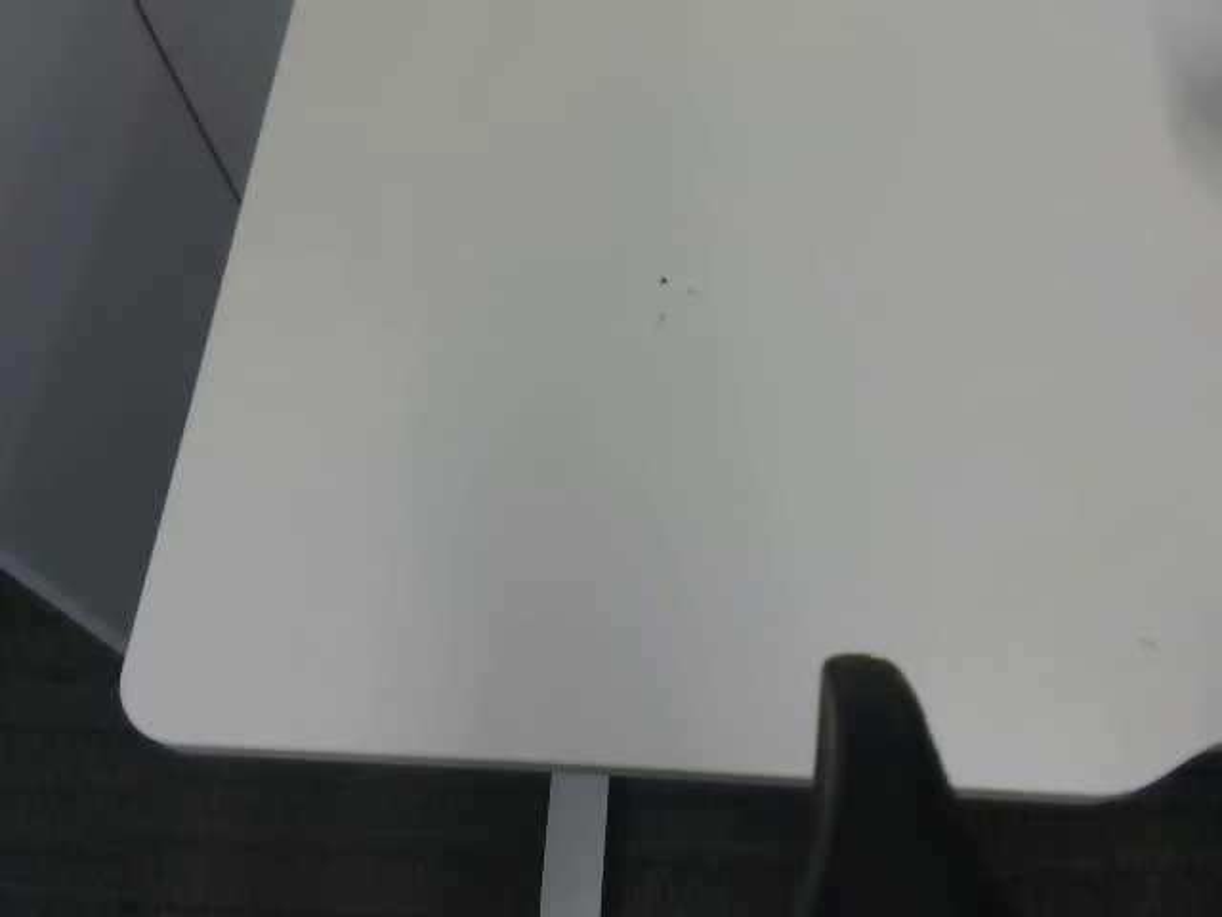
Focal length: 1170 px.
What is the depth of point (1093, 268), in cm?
55.6
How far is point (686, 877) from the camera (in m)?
1.283
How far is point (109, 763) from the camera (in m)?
1.381
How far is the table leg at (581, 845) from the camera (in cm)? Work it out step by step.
Real span: about 6.5 cm
Edge pixels: (545, 843), (604, 847)
Span in pixels = sqrt((604 - 545)^2 + (847 - 843)^2) = 59 px
Depth = focal length * real span / span in pixels = 1170 * 6.5 / 59 = 128.9 cm
